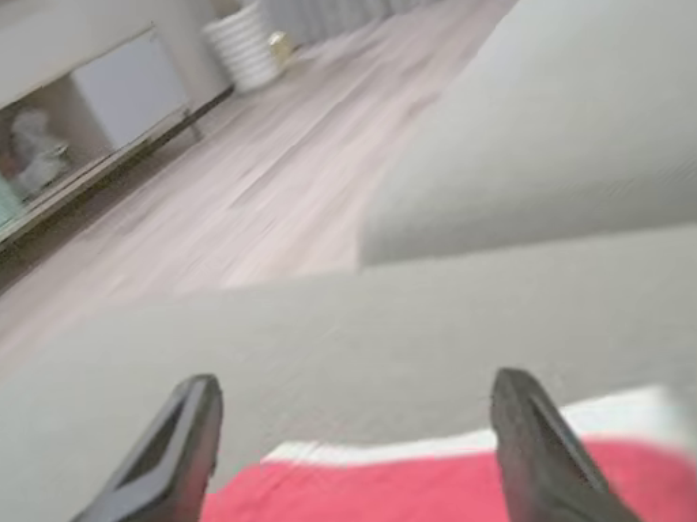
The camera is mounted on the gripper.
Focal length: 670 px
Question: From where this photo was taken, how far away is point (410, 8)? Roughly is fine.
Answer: approx. 152 inches

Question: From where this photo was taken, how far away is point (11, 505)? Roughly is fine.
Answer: approx. 14 inches

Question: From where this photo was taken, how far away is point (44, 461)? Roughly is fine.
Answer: approx. 15 inches

